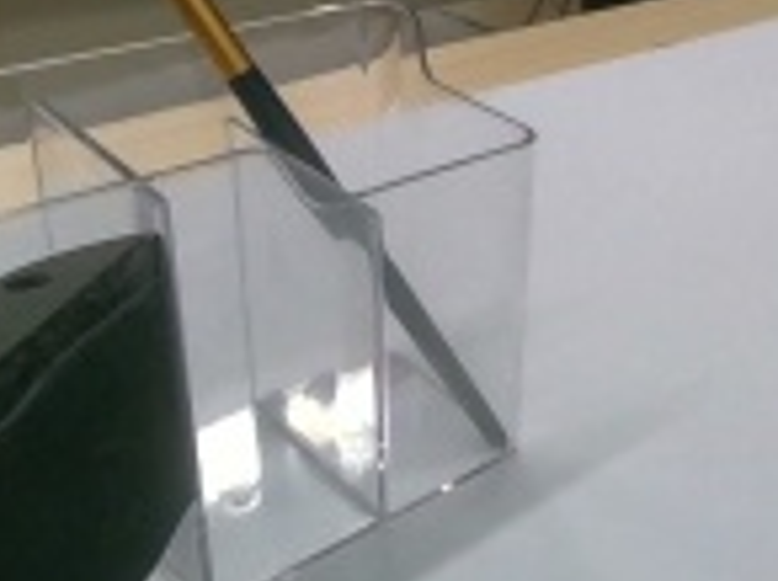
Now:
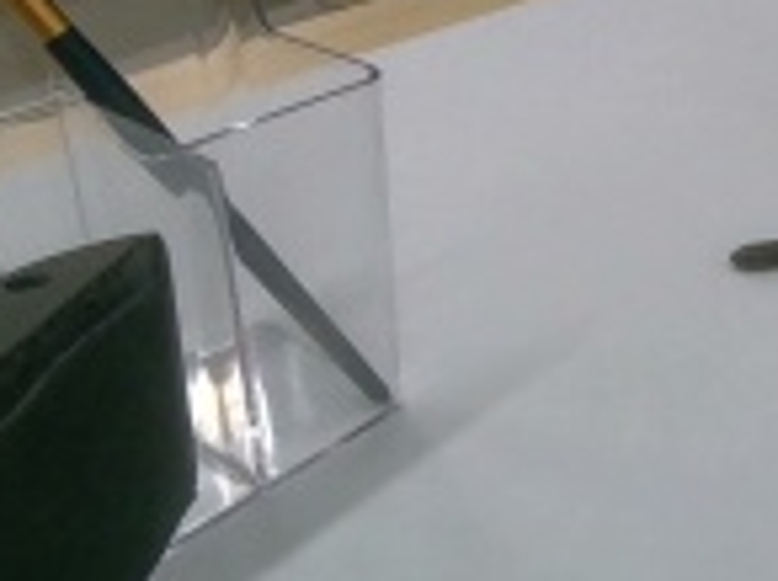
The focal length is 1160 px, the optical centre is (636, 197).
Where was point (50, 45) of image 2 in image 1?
[233, 82]
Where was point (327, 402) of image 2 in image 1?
[445, 441]
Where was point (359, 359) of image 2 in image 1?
[482, 403]
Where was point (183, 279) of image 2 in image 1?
[335, 319]
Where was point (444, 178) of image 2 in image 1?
[569, 223]
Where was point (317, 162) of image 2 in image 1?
[467, 217]
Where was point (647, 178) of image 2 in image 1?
[766, 243]
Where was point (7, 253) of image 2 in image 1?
[186, 285]
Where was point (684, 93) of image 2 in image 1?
out of view
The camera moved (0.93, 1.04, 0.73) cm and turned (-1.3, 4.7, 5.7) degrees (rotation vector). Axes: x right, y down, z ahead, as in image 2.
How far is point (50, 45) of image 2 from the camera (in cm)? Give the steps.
Same point in image 1: (233, 82)
Lens distortion: small
Without the rotation = (233, 82) rotated by (1.3, -4.7, -5.7) degrees = (111, 98)
Parallax in x = 111 − 50 = 61 px
Pixels from centre = 111 − 636 = -525 px
Depth = (focal length × move right − pixels from centre × move ahead) / parallax = (1160 × 0.93 − (-525) × 0.73) / 61 = (1078.8 − (-383.25)) / 61 = 1462.05 / 61 = 24.0 cm
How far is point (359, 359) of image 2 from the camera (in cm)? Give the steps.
Same point in image 1: (482, 403)
Lens distortion: small
Without the rotation = (482, 403) rotated by (1.3, -4.7, -5.7) degrees = (405, 398)
Parallax in x = 405 − 359 = 46 px
Pixels from centre = 405 − 636 = -231 px
Depth = (focal length × move right − pixels from centre × move ahead) / parallax = (1160 × 0.93 − (-231) × 0.73) / 46 = (1078.8 − (-168.63)) / 46 = 1247.43 / 46 = 27.1 cm
